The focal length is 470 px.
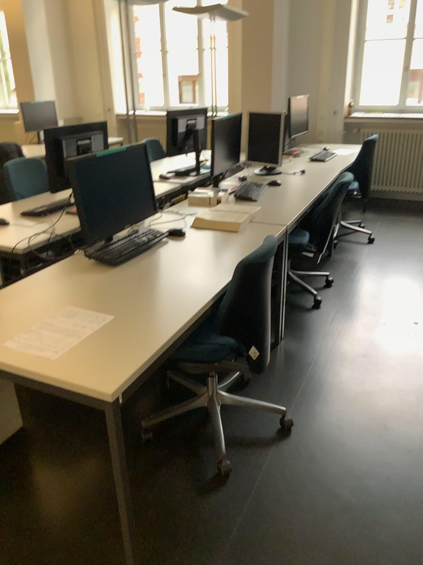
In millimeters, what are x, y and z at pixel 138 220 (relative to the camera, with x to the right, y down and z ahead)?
(-357, -276, 2330)

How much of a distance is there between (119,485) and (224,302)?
2.37ft

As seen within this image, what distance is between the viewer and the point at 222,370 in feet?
6.54

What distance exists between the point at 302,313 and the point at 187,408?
1368 mm

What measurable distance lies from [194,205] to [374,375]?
1.56m

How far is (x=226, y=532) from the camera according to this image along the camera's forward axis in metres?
1.68

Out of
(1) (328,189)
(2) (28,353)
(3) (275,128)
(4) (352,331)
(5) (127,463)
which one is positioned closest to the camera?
(2) (28,353)

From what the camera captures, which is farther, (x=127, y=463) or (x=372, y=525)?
(x=127, y=463)

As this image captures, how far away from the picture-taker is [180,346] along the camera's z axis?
2.03 meters

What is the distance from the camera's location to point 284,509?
5.73 ft

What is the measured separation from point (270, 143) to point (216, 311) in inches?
99.2

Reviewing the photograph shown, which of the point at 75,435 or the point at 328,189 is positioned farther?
the point at 328,189

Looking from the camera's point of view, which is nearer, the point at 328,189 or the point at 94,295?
the point at 94,295

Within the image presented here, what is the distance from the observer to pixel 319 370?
2590 millimetres

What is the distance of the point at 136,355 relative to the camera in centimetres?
142

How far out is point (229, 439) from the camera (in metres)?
2.11

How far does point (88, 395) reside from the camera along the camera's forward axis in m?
1.27

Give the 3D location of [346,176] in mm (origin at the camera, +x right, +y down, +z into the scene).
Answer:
(1153, -849, 4000)

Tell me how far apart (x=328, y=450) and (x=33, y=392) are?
1408mm

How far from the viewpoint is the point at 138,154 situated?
226 cm

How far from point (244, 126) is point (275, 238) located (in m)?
1.76

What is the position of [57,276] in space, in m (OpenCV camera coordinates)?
(-0.67, 0.00, 2.04)

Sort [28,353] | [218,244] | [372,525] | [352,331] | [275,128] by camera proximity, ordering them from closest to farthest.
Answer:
[28,353] → [372,525] → [218,244] → [352,331] → [275,128]
